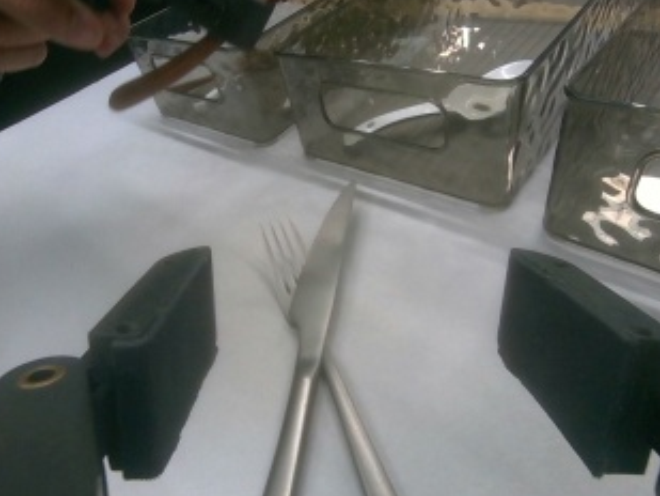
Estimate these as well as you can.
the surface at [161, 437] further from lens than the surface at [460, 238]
no
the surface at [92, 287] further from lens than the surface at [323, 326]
yes
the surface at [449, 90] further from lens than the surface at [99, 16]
yes
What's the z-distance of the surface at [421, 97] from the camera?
approx. 9.3 in
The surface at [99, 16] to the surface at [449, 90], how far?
approx. 6.2 in
